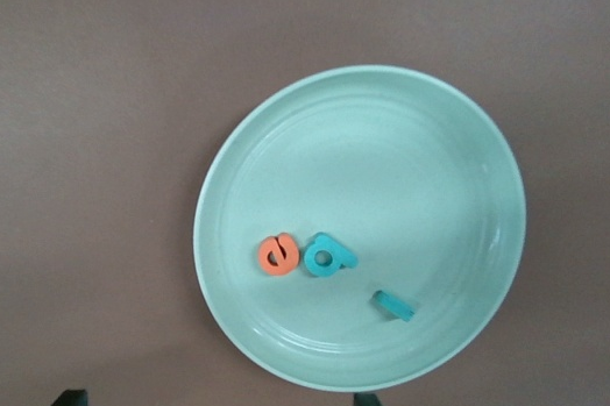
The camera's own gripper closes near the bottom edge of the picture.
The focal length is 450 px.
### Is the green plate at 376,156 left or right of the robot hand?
Right, I think.

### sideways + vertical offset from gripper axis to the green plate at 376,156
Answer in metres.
Move 0.087 metres to the right and 0.097 metres up.

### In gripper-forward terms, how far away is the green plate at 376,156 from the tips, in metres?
Approx. 0.123 metres.

